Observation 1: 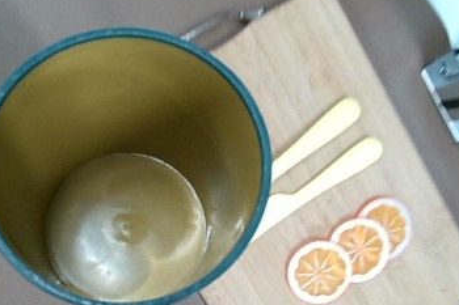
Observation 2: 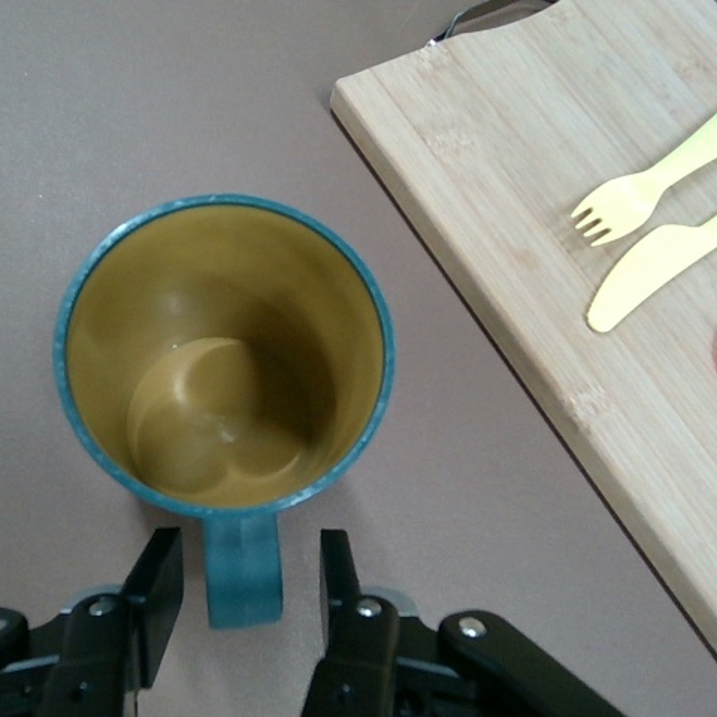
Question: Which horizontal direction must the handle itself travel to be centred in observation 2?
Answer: Right

